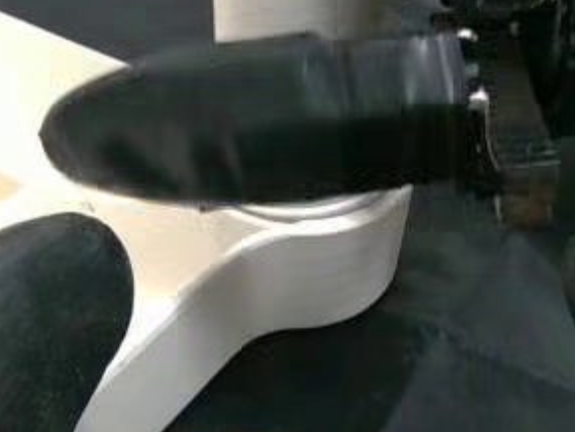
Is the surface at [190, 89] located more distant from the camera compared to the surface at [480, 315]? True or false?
false
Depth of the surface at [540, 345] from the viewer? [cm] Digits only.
18.8
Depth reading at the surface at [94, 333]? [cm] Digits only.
8.7
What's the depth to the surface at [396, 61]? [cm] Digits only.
11.9
